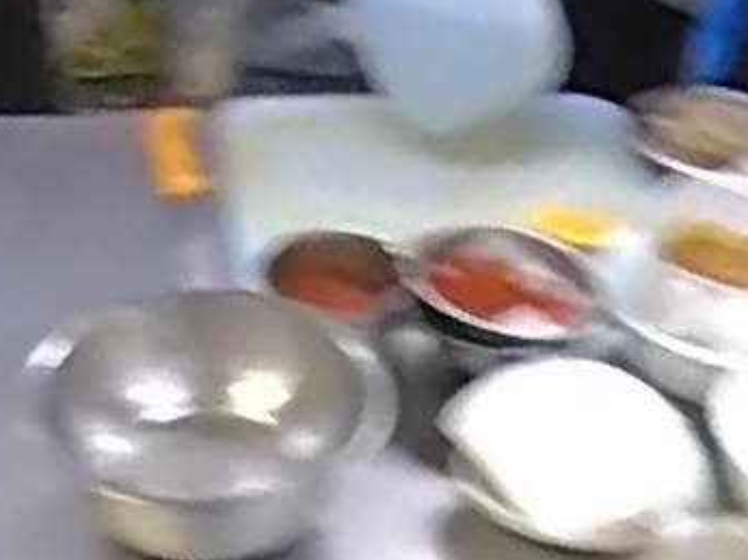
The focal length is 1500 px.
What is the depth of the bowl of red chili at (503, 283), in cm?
118.7
